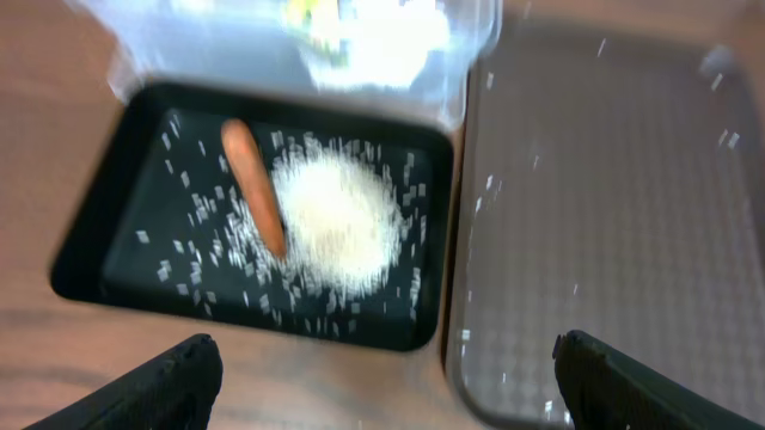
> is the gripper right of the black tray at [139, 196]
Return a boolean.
true
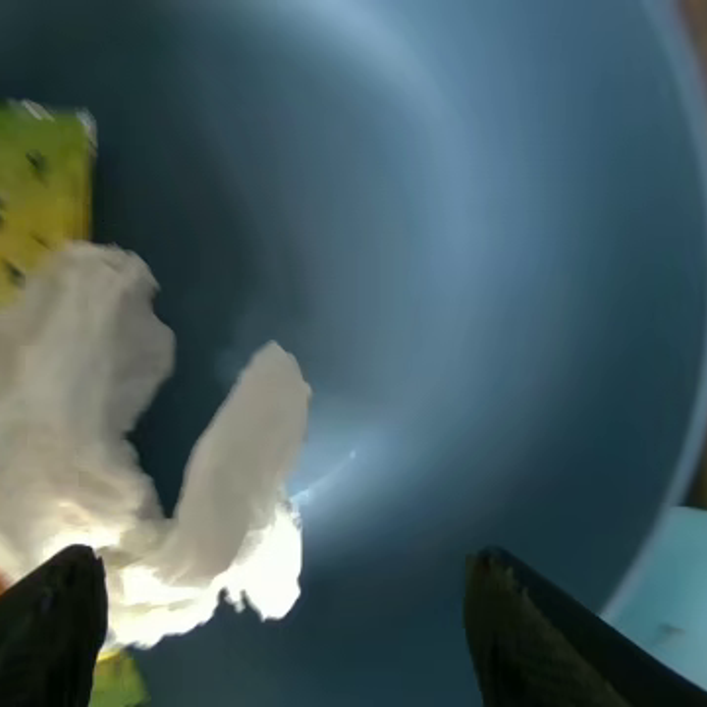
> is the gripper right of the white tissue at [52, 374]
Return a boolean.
true
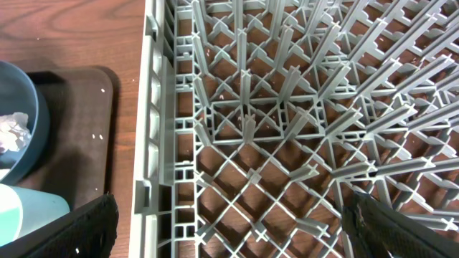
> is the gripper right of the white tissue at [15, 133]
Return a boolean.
true
